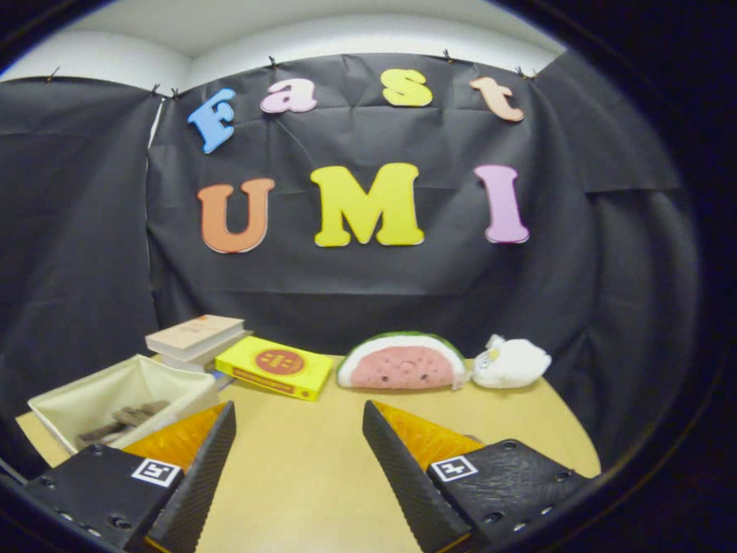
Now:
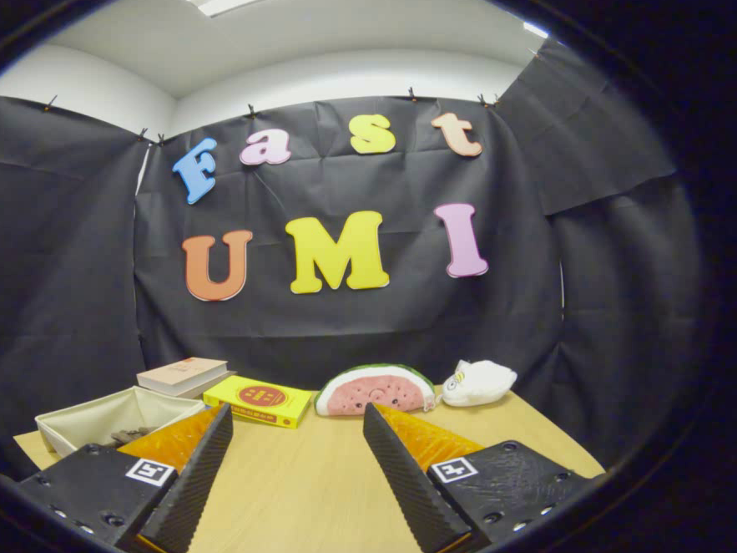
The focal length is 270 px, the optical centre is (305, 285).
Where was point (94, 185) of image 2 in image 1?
[103, 142]
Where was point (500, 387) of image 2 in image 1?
[533, 371]
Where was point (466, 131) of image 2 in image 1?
[507, 97]
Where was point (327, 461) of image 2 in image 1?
[347, 443]
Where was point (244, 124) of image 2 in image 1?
[264, 74]
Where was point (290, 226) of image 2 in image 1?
[315, 175]
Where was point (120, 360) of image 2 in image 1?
[132, 318]
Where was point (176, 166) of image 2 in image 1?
[191, 117]
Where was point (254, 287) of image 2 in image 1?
[276, 239]
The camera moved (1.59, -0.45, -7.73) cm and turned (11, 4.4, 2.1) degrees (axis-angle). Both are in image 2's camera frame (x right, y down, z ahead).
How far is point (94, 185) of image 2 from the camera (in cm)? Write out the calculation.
Match in image 1: (103, 142)
Lens distortion: too large to triangulate
Depth by eye ≈ 85.4 cm
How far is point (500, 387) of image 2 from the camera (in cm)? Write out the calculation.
Match in image 1: (533, 371)
Lens distortion: too large to triangulate
Depth by eye ≈ 47.0 cm
